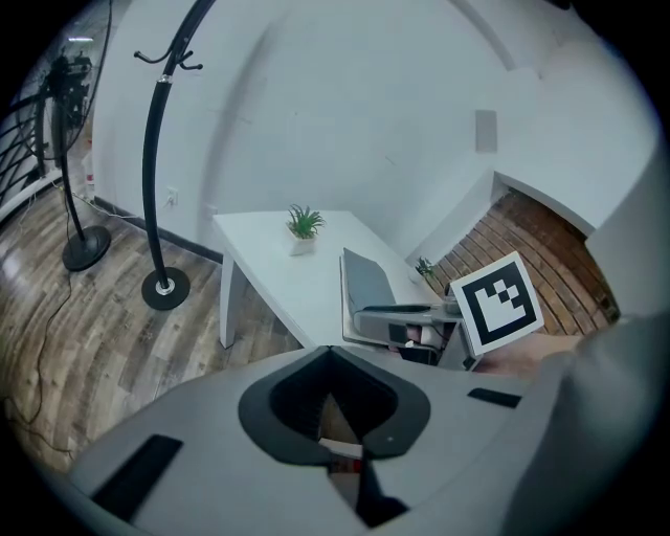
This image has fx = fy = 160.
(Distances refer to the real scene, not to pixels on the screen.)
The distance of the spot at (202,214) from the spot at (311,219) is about 902 millimeters.
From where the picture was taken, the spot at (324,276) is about 295 millimeters away.
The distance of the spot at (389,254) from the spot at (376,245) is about 71 millimeters.
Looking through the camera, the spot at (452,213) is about 682 millimeters away.
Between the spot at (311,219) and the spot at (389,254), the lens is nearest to the spot at (311,219).
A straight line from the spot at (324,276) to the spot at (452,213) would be 804 millimeters long.
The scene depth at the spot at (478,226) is 683 millimeters.
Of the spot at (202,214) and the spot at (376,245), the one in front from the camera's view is the spot at (376,245).
